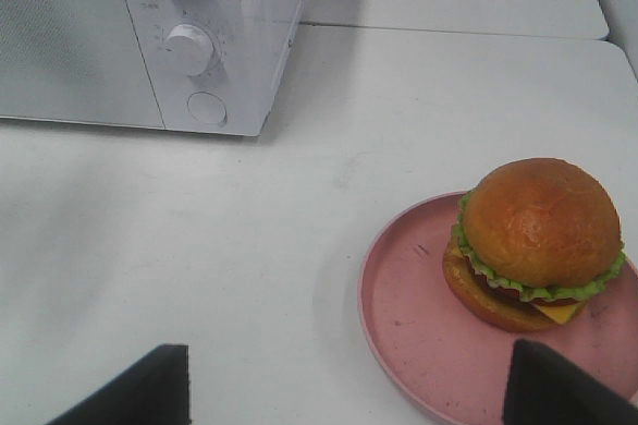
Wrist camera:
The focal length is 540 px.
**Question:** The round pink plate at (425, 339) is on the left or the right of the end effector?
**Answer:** right

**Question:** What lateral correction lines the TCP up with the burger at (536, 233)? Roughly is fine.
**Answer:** 12 cm to the right

